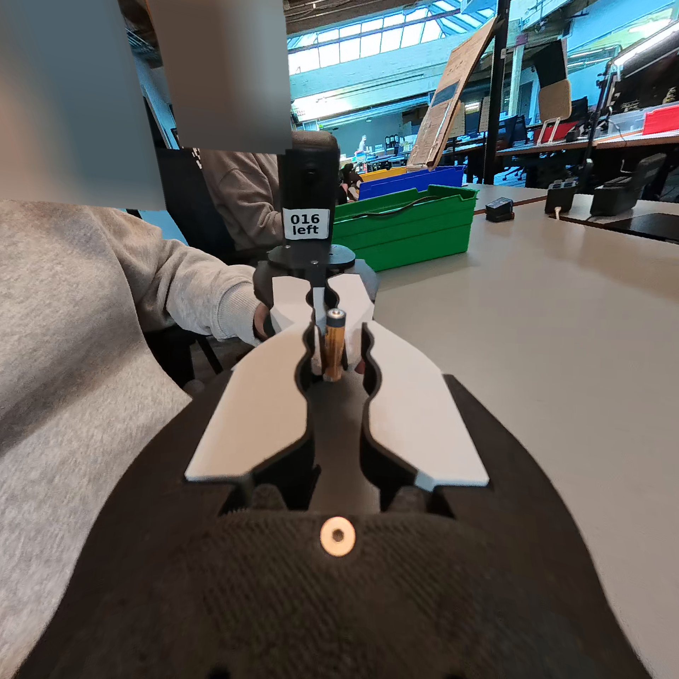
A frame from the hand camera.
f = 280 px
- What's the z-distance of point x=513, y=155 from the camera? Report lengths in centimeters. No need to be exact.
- About 238 cm.
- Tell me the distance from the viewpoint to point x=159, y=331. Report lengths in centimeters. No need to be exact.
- About 41 cm.
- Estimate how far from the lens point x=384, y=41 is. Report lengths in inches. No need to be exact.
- About 196 in.
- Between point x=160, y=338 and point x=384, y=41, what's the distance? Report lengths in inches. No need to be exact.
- About 276 in.
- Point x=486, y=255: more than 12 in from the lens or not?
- Yes.
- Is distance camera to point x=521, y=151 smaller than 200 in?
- Yes.
